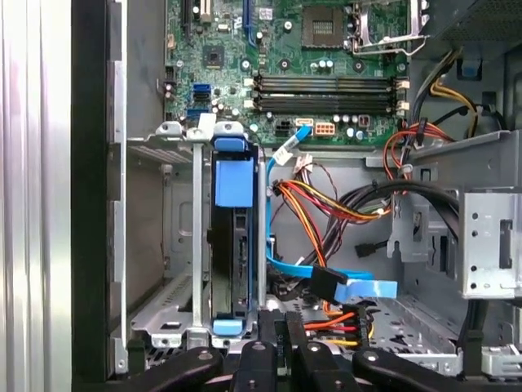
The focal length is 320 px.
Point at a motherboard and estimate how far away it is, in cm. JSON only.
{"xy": [271, 65], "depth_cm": 32.7}
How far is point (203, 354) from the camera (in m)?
0.11
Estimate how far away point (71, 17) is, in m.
0.17
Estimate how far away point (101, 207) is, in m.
0.17
